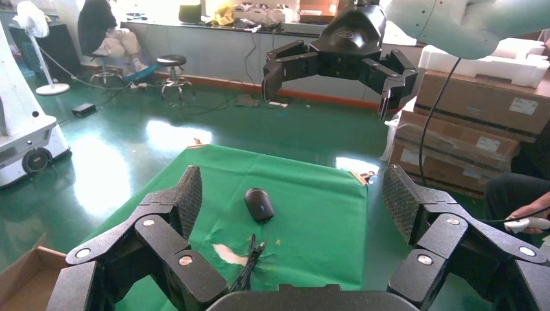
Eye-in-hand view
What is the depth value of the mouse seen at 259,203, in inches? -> Depth: 28.2 in.
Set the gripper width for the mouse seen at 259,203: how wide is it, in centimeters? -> Somewhere near 6.3 cm.
